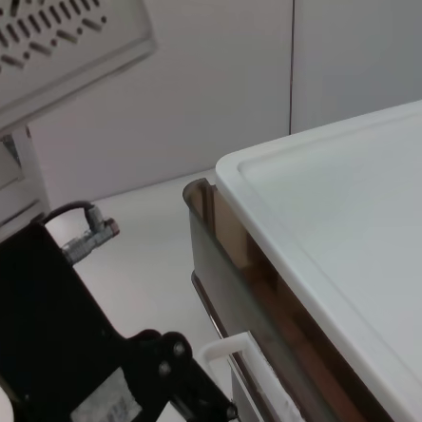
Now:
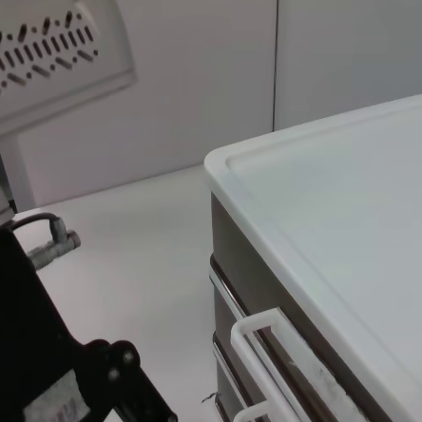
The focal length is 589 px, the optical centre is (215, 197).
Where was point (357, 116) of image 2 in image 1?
[375, 119]
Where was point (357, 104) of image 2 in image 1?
[376, 106]
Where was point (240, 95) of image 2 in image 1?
[256, 98]
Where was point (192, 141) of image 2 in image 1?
[207, 145]
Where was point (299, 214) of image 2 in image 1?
[315, 222]
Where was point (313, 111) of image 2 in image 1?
[330, 114]
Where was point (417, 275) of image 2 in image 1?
out of view
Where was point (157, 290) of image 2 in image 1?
[172, 296]
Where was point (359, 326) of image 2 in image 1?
[377, 340]
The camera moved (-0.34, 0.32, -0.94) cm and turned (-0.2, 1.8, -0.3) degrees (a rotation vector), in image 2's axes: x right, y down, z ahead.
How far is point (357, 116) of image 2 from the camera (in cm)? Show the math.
Match in image 1: (375, 119)
Lens distortion: small
With the camera's turn undone = (375, 119) rotated by (0.2, -1.8, 0.3) degrees = (356, 118)
Shift in y = 118 − 116 = 2 px, too small to triangulate
Depth ≈ 43.6 cm
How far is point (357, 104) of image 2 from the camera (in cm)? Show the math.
Match in image 1: (376, 106)
Lens distortion: small
With the camera's turn undone = (376, 106) rotated by (0.2, -1.8, 0.3) degrees = (357, 105)
Shift in y = 105 − 104 = 1 px, too small to triangulate
Depth ≈ 74.9 cm
